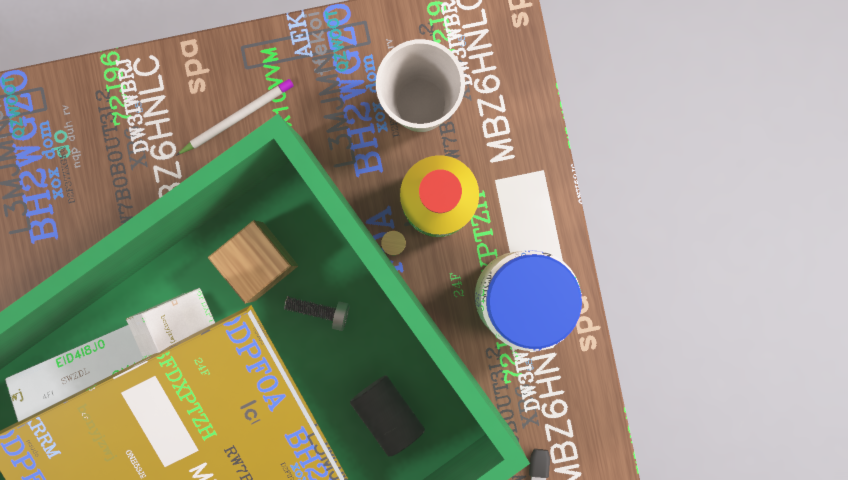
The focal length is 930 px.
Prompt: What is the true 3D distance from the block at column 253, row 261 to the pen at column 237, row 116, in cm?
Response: Taking depth into account, the block at column 253, row 261 and the pen at column 237, row 116 are 12.8 cm apart.

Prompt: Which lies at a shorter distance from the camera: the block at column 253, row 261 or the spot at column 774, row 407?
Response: In the comparison between the block at column 253, row 261 and the spot at column 774, row 407, the closer to the camera is the block at column 253, row 261.

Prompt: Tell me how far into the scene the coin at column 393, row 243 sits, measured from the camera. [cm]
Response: The camera sees the coin at column 393, row 243 at a depth of 76.5 cm.

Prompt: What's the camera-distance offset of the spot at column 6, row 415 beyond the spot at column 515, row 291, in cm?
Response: Along the depth axis, the spot at column 6, row 415 lies beyond the spot at column 515, row 291 by 10.7 cm.

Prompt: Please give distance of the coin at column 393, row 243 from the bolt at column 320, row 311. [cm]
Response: The bolt at column 320, row 311 lies at a distance from the coin at column 393, row 243 of about 8.2 cm.

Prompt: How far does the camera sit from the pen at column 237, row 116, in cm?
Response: In this image, the depth of the pen at column 237, row 116 is roughly 76.2 cm.

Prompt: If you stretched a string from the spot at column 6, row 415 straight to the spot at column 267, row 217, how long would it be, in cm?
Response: The real-world distance between the spot at column 6, row 415 and the spot at column 267, row 217 is approximately 26.8 cm.

